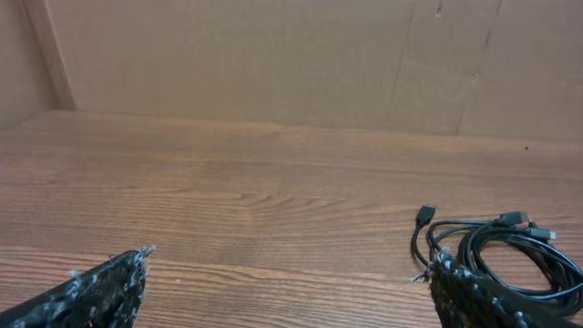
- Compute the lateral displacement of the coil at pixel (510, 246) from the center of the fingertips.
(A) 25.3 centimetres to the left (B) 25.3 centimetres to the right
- (B) 25.3 centimetres to the right
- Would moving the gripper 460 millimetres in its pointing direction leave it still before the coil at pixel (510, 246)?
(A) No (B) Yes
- (A) No
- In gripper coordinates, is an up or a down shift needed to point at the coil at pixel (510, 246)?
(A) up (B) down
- (B) down
